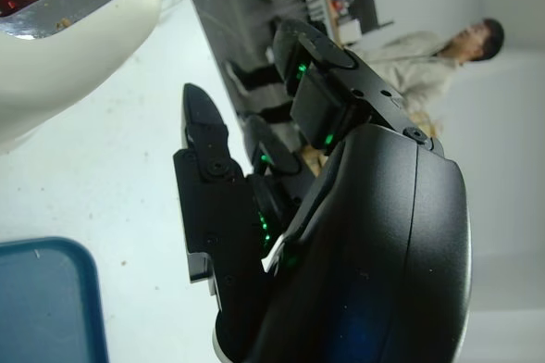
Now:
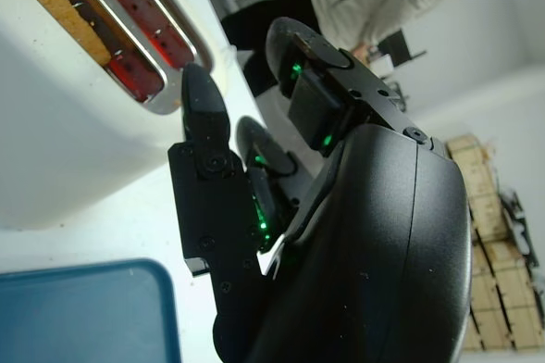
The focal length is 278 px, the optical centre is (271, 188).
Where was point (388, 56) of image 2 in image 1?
[357, 20]
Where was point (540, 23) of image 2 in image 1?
[502, 7]
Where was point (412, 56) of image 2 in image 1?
[380, 25]
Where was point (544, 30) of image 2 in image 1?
[504, 14]
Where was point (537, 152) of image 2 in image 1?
[477, 133]
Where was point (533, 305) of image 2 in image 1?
hidden
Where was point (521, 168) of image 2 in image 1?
[461, 147]
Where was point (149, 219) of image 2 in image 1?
[64, 186]
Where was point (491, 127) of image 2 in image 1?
[442, 105]
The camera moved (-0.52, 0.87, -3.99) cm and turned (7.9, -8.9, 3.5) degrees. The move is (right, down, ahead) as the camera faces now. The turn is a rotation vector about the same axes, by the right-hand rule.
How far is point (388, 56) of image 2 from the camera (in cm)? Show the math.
In image 1: (357, 20)
Lens distortion: small
Corrected for the turn = (357, 20) rotated by (-7.9, 8.9, -3.5) degrees = (389, 55)
Parallax in x = 389 − 388 = 1 px, too small to triangulate
Estimated depth ≈ 349.1 cm
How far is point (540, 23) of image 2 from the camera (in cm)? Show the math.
In image 1: (502, 7)
Lens distortion: too large to triangulate
Estimated depth ≈ 269.6 cm
